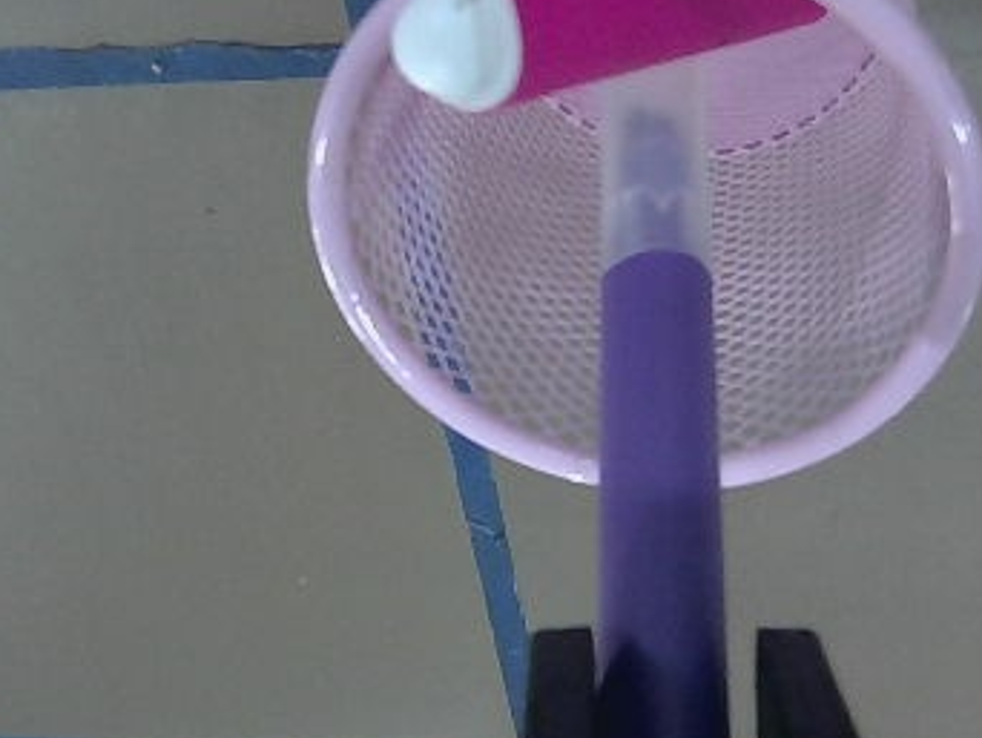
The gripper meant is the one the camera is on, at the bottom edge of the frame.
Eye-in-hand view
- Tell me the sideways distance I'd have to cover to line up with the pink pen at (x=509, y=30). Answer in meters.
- 0.020 m to the left
